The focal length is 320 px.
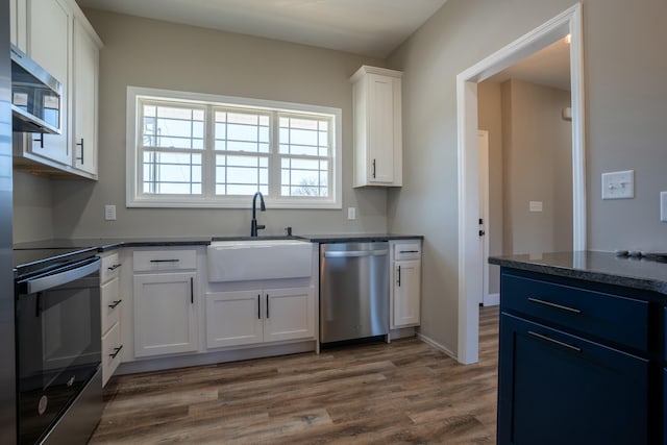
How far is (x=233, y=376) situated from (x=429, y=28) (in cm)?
325

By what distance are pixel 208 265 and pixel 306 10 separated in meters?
2.23

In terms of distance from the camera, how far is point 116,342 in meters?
2.13

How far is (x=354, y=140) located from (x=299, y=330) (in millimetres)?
1976

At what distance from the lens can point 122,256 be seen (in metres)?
2.26

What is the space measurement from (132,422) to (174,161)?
207cm

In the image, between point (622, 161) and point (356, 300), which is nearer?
point (622, 161)

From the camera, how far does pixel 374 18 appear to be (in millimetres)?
2822

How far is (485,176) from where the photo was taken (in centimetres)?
397

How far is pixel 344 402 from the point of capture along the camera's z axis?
192 centimetres

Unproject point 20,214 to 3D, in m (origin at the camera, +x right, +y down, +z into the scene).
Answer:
(-2.07, -0.06, 2.12)

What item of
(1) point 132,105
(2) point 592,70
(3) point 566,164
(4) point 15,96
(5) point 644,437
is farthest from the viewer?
(3) point 566,164

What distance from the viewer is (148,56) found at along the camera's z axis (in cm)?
279

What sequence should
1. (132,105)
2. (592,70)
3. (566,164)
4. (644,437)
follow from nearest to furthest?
(644,437), (592,70), (132,105), (566,164)

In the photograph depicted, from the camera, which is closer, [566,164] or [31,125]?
[31,125]

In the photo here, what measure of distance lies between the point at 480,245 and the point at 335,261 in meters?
2.22

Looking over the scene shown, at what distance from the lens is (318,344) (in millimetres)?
2656

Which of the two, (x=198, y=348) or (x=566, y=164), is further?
(x=566, y=164)

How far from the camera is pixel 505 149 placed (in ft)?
13.0

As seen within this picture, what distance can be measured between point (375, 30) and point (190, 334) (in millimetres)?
3061

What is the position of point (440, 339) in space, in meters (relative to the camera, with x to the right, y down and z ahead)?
(0.90, 0.99, 2.71)

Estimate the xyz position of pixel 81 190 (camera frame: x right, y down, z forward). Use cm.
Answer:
(-206, -26, 263)

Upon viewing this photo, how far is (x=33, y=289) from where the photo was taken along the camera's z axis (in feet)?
3.64
